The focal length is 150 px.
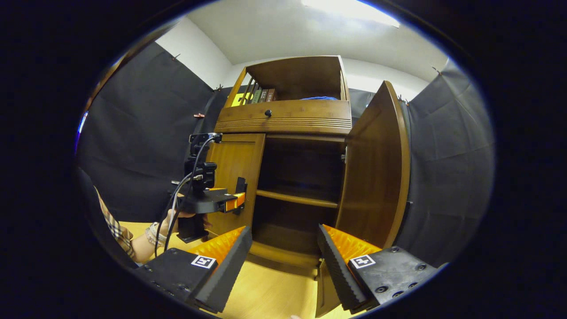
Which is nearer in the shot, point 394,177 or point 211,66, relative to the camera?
point 394,177

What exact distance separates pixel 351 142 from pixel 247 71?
87.4cm

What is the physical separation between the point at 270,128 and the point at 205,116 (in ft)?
3.554

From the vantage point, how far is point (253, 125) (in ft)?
1.692

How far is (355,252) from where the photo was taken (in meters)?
0.078

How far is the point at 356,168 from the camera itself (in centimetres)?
27.0

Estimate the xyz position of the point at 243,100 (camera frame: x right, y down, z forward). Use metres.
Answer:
(-0.258, -0.446, 0.782)

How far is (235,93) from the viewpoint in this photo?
0.682 meters

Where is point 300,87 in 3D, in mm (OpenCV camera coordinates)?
(109, -591, 840)

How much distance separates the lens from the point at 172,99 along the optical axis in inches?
30.87

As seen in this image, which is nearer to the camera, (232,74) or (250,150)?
(250,150)

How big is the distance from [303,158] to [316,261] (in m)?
0.585

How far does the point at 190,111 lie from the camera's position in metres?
1.021

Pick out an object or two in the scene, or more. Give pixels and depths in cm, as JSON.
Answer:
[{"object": "shelf", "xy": [294, 198], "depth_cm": 41.1}, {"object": "cabinet", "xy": [283, 117], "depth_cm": 48.2}]

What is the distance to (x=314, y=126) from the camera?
1.425 ft

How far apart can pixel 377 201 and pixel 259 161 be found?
390mm

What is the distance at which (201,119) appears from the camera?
115.2cm

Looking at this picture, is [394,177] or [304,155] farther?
[304,155]
